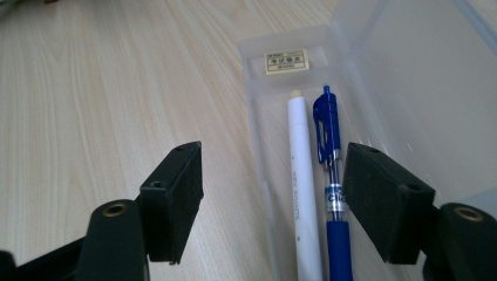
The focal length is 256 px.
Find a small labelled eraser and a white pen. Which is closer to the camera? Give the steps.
Small labelled eraser: pixel (284, 60), depth: about 19.3 cm
White pen: pixel (300, 152), depth: about 15.9 cm
Depths: 15.9 < 19.3
Closer: white pen
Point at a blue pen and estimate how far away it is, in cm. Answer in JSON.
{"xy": [330, 146], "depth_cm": 15.9}
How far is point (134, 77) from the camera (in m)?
0.225
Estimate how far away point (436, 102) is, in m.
0.112
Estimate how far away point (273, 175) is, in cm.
16.7
